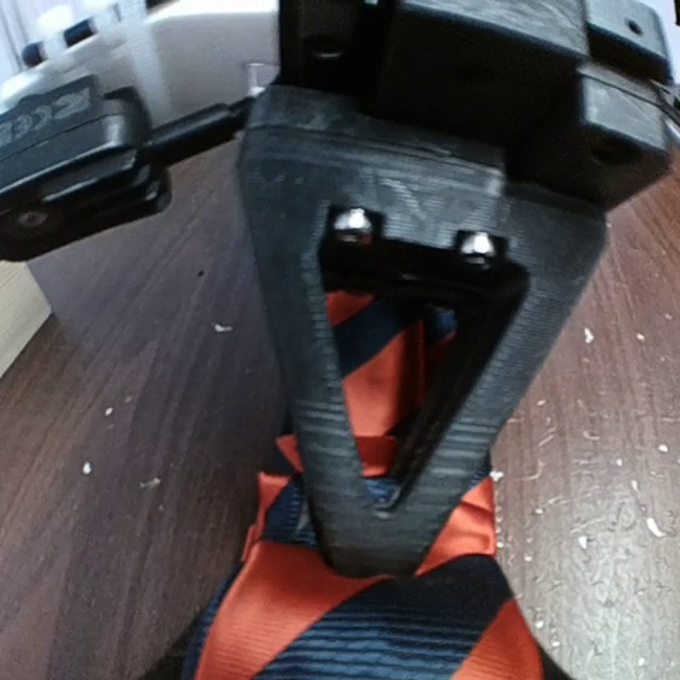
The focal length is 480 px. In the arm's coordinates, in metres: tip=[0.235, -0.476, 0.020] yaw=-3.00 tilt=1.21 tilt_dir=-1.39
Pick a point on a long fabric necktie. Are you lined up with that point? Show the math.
Long fabric necktie: pixel (286, 619)
Where the gripper would land if it went straight down: (355, 601)
Error right in the picture ≈ -0.007 m
Error up in the picture ≈ -0.010 m
Picture right, in the arm's axes = (cos(yaw), sin(yaw)) = (cos(-3.00), sin(-3.00)) = (-0.990, -0.141)
Picture up, in the arm's axes = (-sin(yaw), cos(yaw)) = (0.141, -0.990)
Move = error right × picture right + error up × picture up = -0.007 × (-0.990, -0.141) + (-0.010) × (0.141, -0.990) = (0.006, 0.011) m
New position = tip + move = (0.235, -0.476) + (0.006, 0.011) = (0.241, -0.465) m
Distance to move = √(0.006² + 0.011²) = 0.013 m
Lined up (within 0.02 m)? 0.013 < 0.02, so yes
